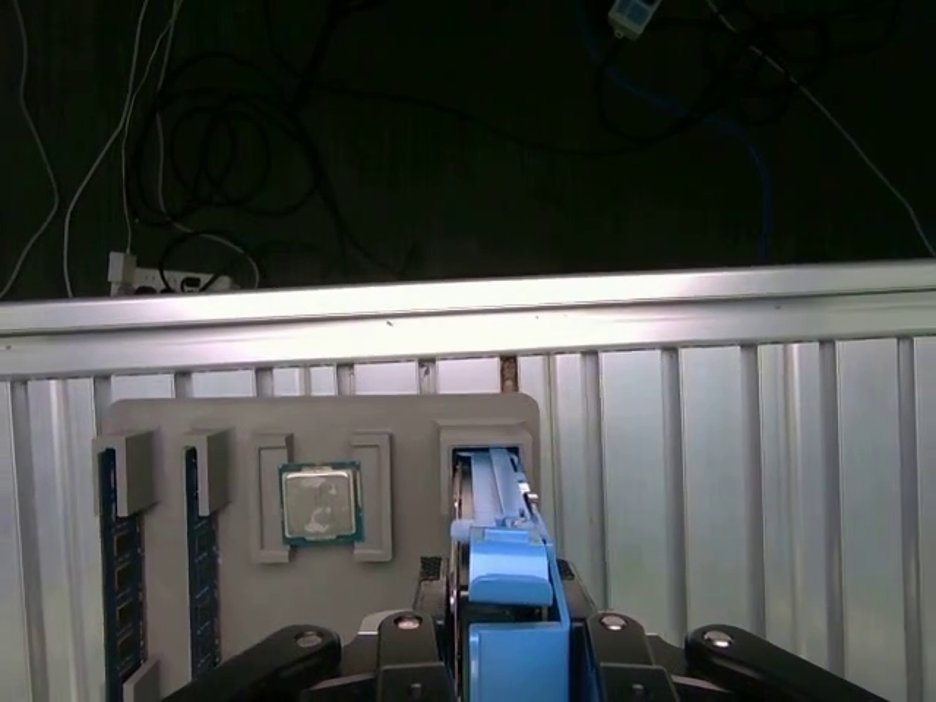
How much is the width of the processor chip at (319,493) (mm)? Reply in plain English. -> The true width of the processor chip at (319,493) is 35 mm.
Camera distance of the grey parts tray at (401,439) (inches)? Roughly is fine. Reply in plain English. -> The distance between the lens and the grey parts tray at (401,439) is 11 in.
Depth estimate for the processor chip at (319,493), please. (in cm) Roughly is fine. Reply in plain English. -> Seen from the camera, the processor chip at (319,493) lies at a depth of 26 cm.
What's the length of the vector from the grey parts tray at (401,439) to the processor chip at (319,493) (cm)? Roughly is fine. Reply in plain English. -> Going straight from the grey parts tray at (401,439) to the processor chip at (319,493) covers 4 cm.
